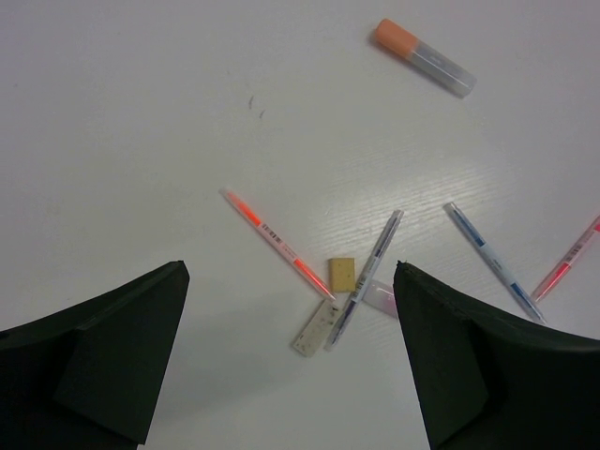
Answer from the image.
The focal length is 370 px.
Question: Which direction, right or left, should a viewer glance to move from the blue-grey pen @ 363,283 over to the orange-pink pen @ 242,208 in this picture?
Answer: Left.

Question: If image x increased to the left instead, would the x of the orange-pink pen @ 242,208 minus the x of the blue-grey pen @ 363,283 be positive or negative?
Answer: Positive.

